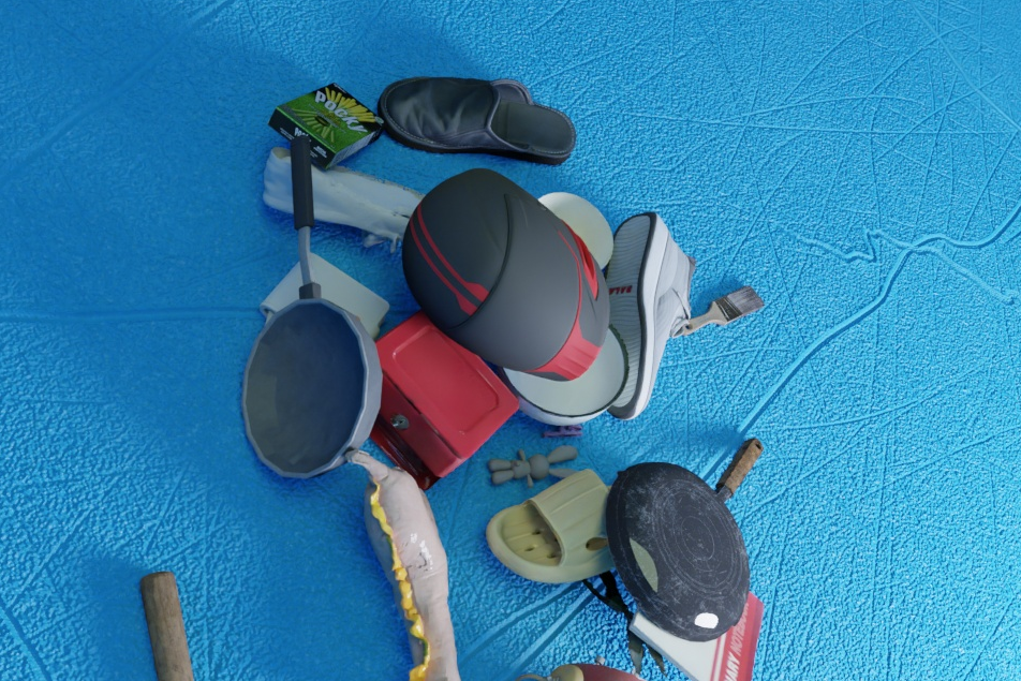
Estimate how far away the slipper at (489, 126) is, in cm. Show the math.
Edges: (377, 107), (574, 127)
True span parallel to the image plane ~ 25.0 cm
Apparent span = sqrt((574 - 377)**2 + (127 - 107)**2) = 198 px
Focal length ~ 980 px
Depth = focal length * true span / apparent span = 980 * 25.0 / 198 = 123.7 cm
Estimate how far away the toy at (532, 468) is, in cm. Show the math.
Edges: (487, 467), (577, 456)
True span parallel to the image plane ~ 10.2 cm
Apparent span = sqrt((577 - 487)**2 + (467 - 456)**2) = 91 px
Depth = focal length * true span / apparent span = 980 * 10.2 / 91 = 109.8 cm
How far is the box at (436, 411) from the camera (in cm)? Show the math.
Edges: (376, 340), (482, 445)
True span parallel to the image plane ~ 15.8 cm
Apparent span = sqrt((482 - 376)**2 + (445 - 340)**2) = 149 px
Depth = focal length * true span / apparent span = 980 * 15.8 / 149 = 103.9 cm
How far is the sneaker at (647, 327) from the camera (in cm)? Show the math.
Edges: (639, 213), (639, 413)
True span parallel to the image plane ~ 24.8 cm
Apparent span = 413 - 213 = 200 px
Depth = focal length * true span / apparent span = 980 * 24.8 / 200 = 121.5 cm
